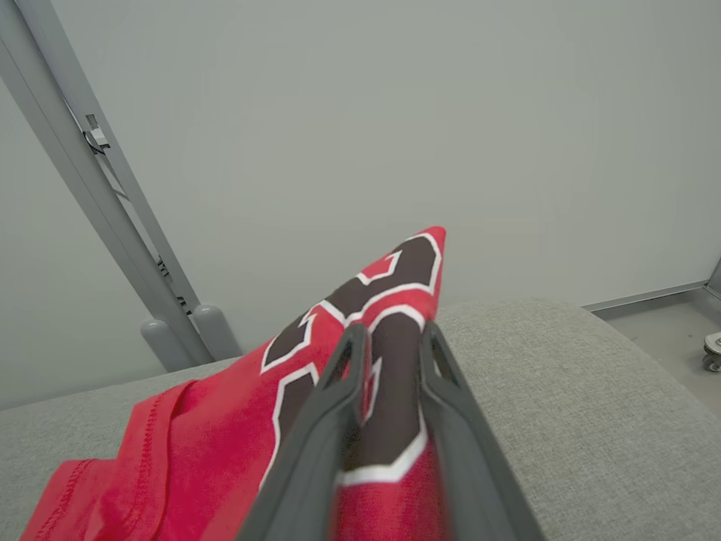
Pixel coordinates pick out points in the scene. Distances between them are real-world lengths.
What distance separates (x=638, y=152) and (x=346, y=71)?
0.44 metres

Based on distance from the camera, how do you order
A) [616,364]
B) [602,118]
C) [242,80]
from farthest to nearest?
[602,118] > [242,80] > [616,364]

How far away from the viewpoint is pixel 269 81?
0.41m

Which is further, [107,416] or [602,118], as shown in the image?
[602,118]

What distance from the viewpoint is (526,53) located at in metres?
0.42

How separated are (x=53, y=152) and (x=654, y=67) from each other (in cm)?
72.2

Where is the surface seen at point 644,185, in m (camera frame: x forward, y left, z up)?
(0.546, -0.446, 0.133)

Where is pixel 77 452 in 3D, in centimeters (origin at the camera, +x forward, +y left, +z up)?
(23.9, 17.7, -11.5)

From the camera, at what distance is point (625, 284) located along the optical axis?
68.0 centimetres

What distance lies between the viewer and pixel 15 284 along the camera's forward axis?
0.49 meters

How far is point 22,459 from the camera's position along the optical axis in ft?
0.79

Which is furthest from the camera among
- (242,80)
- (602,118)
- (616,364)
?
(602,118)

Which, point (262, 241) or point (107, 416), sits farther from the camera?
point (262, 241)

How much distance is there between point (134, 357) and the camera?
0.60 metres

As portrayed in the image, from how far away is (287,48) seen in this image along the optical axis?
0.39 meters

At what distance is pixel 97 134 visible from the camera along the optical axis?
414 mm

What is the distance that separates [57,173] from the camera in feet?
1.39

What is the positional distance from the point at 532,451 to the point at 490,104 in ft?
1.31

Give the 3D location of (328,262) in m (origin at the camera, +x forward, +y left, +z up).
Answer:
(0.557, 0.046, 0.012)

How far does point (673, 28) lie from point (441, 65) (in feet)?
0.98

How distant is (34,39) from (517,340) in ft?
1.69

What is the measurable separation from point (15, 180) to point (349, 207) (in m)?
0.38

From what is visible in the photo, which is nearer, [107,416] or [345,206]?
[107,416]
